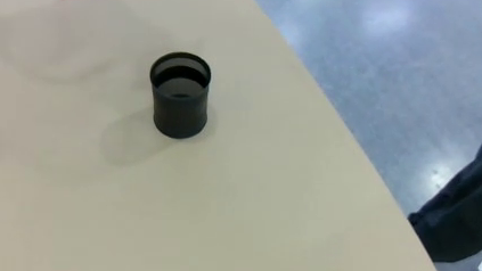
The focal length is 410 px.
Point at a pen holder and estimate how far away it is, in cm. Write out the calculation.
Pixel: (179, 74)
Edges: (180, 52), (180, 138)
Apparent size = 138 − 52 = 86 px
True size ≈ 12.3 cm
Distance = focal length × true size ÷ apparent size = 410 × 12.3 ÷ 86 = 58.6 cm
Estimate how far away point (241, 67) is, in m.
0.677
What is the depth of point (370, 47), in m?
2.050
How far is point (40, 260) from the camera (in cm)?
50.7
